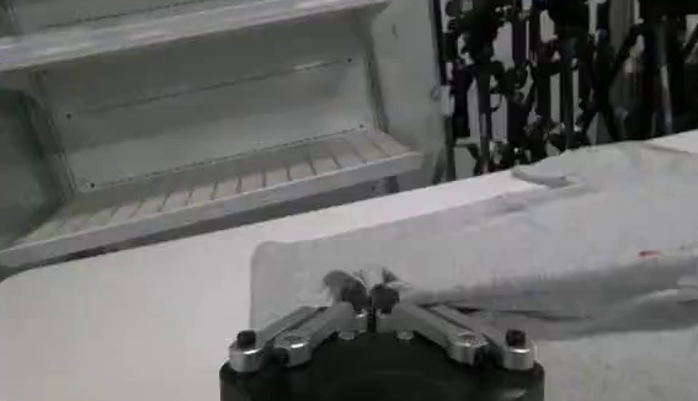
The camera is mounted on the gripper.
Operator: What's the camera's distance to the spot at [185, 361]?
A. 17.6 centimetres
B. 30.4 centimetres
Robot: B
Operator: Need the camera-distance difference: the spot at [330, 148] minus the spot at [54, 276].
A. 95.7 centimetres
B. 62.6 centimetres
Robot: B
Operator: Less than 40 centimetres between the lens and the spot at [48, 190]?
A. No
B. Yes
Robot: A
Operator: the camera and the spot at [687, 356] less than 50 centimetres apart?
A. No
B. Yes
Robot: B
